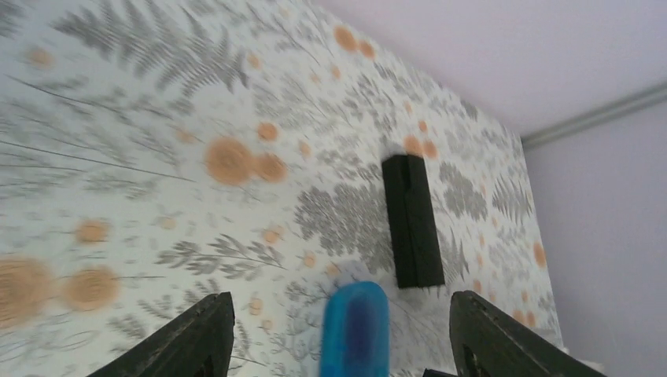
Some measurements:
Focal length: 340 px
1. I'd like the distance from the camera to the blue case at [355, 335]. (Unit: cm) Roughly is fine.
30 centimetres
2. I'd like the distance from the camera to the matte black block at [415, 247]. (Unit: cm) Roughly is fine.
38 centimetres
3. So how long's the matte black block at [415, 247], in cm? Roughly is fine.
16 centimetres
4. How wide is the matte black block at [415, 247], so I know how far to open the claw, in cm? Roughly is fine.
5 centimetres
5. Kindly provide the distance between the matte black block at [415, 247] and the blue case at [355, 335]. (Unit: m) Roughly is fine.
0.13 metres
